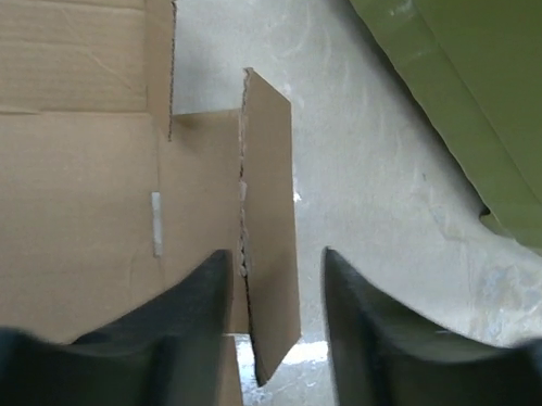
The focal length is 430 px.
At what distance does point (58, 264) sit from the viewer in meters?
0.184

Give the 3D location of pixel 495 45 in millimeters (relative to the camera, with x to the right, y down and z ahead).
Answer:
(80, -57, 151)

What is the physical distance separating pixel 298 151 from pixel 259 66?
46mm

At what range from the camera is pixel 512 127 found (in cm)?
17.1

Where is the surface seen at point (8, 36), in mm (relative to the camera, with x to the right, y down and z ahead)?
(-108, -68, 176)

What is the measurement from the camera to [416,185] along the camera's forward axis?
238 mm

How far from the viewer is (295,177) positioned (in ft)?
0.713

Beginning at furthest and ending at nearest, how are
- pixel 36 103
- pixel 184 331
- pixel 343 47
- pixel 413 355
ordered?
pixel 343 47
pixel 36 103
pixel 184 331
pixel 413 355

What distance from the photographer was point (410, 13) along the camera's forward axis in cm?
17.6

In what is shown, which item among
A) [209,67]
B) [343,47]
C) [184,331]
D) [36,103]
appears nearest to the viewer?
[184,331]

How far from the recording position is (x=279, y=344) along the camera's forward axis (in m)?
0.141

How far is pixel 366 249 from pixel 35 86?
0.175m

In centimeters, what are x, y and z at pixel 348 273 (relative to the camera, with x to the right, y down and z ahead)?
(2.1, 1.9, 11.6)

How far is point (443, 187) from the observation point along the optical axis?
0.800 ft

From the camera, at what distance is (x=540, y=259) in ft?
0.869

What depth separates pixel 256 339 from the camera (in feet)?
0.409

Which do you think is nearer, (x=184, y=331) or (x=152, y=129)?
(x=184, y=331)

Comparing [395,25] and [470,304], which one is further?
[470,304]

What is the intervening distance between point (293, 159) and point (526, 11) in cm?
11.6

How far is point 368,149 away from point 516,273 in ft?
0.412

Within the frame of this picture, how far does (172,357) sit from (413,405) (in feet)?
0.123

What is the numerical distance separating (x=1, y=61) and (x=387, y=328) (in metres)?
0.185

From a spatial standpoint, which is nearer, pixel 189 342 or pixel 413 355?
pixel 413 355
